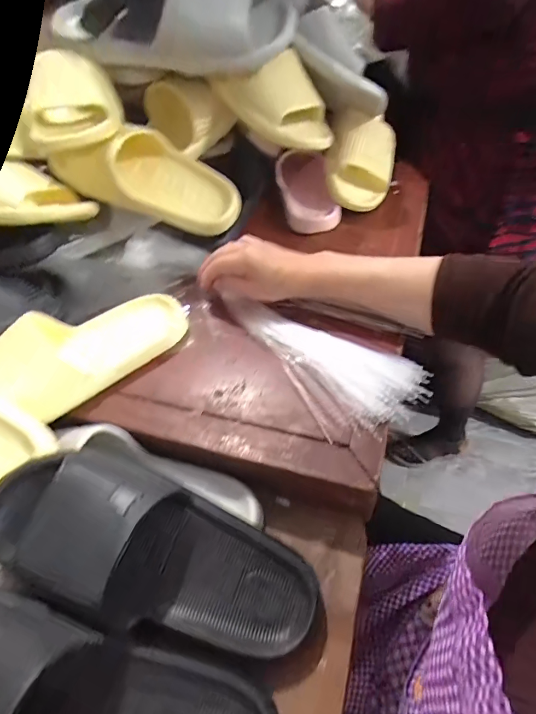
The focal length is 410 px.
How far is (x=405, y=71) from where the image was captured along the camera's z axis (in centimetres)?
67.9

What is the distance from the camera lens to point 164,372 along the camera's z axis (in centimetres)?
45.2

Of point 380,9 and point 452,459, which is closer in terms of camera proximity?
point 380,9

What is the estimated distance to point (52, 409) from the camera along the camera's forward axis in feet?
1.28

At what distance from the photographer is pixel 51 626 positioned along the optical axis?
0.28m

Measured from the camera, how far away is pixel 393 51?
2.172ft

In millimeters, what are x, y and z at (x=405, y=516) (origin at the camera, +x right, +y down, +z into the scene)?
(212, 247, 639)

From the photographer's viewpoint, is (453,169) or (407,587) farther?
(453,169)

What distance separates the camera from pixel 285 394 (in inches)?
16.01

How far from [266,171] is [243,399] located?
396mm

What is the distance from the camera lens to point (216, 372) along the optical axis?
17.37 inches

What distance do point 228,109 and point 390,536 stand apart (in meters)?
0.63

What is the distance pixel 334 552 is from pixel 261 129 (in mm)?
504

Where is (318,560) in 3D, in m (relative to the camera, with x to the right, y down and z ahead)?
(0.045, 0.181, 0.367)

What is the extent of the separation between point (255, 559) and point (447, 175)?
951mm

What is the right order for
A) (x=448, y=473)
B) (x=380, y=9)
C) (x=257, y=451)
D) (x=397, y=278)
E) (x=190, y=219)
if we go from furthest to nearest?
(x=448, y=473)
(x=380, y=9)
(x=190, y=219)
(x=397, y=278)
(x=257, y=451)

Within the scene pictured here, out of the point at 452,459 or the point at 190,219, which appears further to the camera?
the point at 452,459

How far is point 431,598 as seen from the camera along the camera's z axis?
1.572ft

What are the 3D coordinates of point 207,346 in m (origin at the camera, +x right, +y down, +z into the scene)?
(-0.069, -0.012, 0.470)

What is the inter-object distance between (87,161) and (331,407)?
1.292 ft

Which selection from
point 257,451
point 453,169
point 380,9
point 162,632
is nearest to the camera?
point 162,632

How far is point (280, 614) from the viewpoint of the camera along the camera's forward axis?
313 mm

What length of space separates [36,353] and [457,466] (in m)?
1.19
